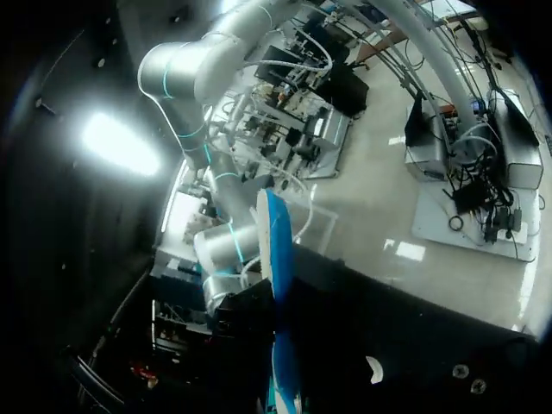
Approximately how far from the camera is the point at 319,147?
2.105 meters

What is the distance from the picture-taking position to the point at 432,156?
58.9 centimetres

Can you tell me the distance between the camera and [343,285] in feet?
1.203

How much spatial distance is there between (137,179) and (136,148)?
65.17 inches

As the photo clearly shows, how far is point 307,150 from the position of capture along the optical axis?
7.011ft

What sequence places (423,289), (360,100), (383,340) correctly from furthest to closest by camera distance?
(360,100)
(423,289)
(383,340)

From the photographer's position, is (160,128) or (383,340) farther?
(160,128)

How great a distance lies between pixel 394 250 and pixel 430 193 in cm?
41.0

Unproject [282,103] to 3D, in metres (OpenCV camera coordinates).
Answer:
(0.012, -1.399, 2.030)

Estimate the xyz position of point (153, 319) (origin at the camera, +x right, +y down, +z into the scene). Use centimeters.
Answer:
(-318.4, 266.8, 312.3)

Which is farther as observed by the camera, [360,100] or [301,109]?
[301,109]

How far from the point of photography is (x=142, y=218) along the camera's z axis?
4.260m

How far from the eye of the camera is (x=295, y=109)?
164.75 inches

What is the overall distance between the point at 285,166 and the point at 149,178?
372.9cm

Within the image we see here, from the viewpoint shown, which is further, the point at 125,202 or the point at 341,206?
the point at 125,202

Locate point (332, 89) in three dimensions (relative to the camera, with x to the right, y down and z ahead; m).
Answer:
(0.534, -1.293, 1.540)

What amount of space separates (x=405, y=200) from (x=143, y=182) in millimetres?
5251

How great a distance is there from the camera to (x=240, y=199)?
0.423 meters

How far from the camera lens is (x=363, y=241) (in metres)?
1.214

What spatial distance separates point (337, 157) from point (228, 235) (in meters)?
1.651

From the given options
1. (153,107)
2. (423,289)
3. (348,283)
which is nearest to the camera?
(348,283)

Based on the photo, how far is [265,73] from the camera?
62.72 inches

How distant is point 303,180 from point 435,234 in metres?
1.850
